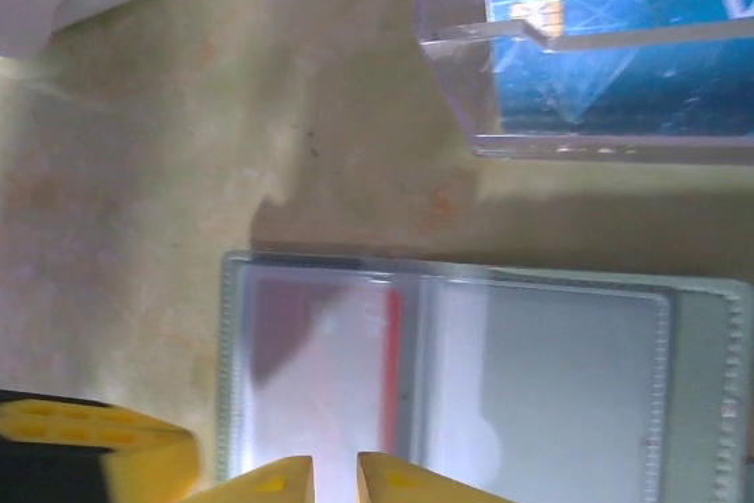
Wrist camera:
<question>To retreat from the holder at (700,409), should a gripper at the image's centre head left or right in the picture?</question>
<answer>left</answer>
<question>From the viewpoint of someone looking out from the camera, is the blue card at (646,84) on their right or left?</question>
<answer>right</answer>
<question>Would lifting the blue card at (646,84) straight up in the picture leave it on the left side of the image?</question>
<answer>no</answer>
